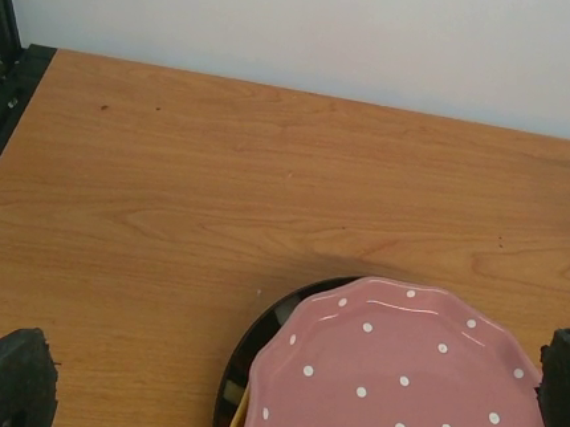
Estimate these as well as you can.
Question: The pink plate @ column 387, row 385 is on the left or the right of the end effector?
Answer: Confirmed: right.

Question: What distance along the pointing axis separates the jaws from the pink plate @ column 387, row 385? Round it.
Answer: 17 centimetres along the approach axis.

